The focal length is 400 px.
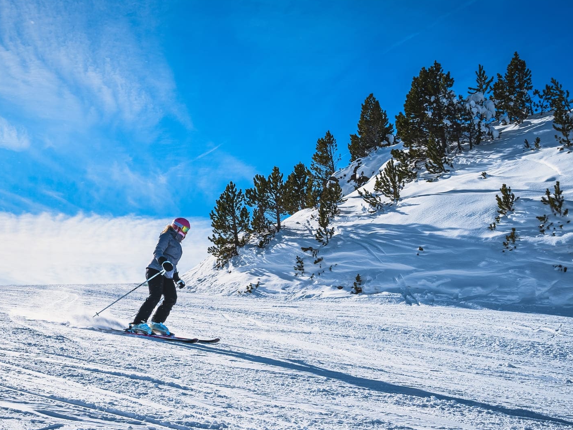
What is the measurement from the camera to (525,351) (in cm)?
555

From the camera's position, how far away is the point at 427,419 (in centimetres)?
267

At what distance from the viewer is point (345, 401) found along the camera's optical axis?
9.52ft

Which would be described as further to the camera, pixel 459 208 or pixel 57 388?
pixel 459 208

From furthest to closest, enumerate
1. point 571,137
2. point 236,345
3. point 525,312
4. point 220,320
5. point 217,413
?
point 571,137, point 525,312, point 220,320, point 236,345, point 217,413

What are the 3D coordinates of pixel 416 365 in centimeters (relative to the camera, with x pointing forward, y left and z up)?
(441, -138, -162)

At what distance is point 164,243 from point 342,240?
14.8 m

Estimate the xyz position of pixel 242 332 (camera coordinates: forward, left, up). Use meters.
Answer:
(6.44, 0.72, -1.92)

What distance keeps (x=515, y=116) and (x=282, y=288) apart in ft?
90.1

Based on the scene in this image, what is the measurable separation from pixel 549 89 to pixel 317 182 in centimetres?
1980

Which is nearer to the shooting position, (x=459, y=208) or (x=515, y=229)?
(x=515, y=229)

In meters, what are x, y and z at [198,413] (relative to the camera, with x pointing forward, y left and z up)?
(2.33, 0.53, -1.19)

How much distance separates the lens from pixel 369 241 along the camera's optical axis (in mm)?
19385

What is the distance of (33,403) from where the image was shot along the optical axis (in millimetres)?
2214

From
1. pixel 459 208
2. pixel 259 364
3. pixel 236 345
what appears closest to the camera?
pixel 259 364

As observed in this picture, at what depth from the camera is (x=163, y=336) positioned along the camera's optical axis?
18.8 ft

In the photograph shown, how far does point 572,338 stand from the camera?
6.72 metres

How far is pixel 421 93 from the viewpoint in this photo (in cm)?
3074

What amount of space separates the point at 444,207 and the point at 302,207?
11.5 metres

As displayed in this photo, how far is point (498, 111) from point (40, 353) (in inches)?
1464

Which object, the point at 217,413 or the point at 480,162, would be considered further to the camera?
the point at 480,162

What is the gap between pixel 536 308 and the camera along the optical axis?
12373 mm

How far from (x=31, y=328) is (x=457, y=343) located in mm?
5960
